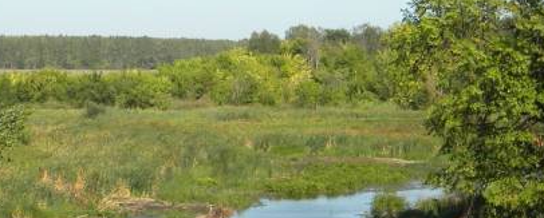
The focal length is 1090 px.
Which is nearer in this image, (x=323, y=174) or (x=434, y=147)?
(x=323, y=174)

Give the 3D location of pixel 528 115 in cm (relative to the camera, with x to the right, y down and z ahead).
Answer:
(494, 13, 2143)

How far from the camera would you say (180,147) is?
42.9 meters

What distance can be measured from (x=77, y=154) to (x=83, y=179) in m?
6.63

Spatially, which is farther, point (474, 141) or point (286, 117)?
point (286, 117)

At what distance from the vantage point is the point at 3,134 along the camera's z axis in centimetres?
3496

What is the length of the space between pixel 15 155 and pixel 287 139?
1815 centimetres

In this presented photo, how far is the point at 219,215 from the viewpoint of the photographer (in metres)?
27.6

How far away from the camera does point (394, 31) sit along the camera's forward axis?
23.1m

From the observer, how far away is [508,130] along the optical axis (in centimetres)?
2130

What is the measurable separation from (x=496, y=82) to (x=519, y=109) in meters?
0.73

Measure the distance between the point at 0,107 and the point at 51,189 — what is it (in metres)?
10.1

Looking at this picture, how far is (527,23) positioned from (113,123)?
43.7 meters

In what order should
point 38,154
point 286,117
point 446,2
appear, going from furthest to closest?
point 286,117 > point 38,154 > point 446,2

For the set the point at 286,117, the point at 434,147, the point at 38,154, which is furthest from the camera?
the point at 286,117

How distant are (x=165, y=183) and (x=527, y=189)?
1513 centimetres

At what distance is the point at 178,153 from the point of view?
41192mm

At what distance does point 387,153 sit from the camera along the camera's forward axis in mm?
47087

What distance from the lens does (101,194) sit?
3028cm

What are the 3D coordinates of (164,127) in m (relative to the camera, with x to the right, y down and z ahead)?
(-5.73, 1.00, 57.52)

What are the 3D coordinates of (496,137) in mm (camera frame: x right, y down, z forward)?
(4333, 546, 21447)

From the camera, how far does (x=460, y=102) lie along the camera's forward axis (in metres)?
21.7

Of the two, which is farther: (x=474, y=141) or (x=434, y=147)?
(x=434, y=147)
